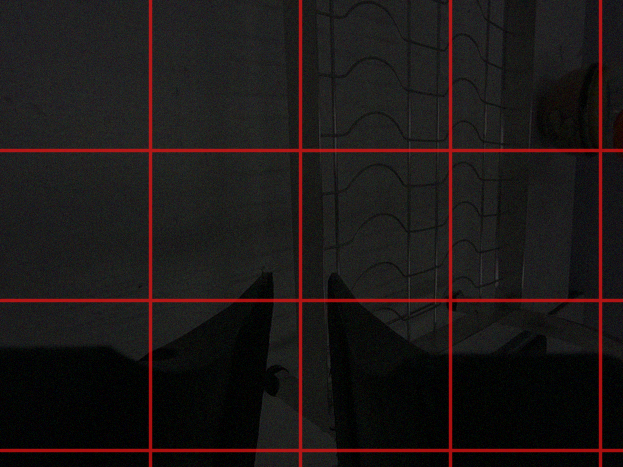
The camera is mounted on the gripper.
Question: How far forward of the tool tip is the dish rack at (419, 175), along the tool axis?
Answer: ~9.0 inches

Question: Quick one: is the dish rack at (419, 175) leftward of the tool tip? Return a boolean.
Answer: false

